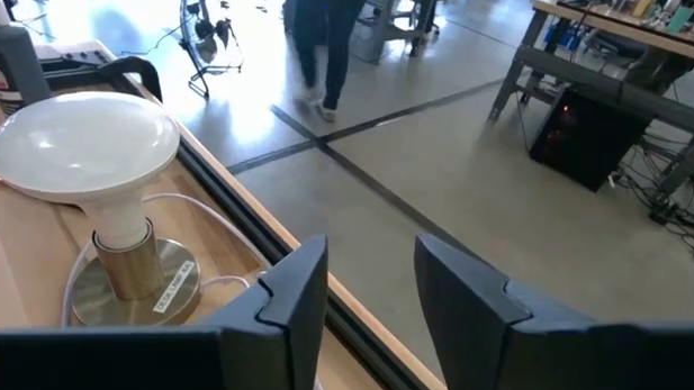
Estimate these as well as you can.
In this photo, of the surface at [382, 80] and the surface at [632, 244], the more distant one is the surface at [382, 80].
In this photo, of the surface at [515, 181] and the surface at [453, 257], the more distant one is the surface at [515, 181].
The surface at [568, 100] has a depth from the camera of two hundred fourteen centimetres.
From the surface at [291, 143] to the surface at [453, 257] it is two hundred two centimetres.
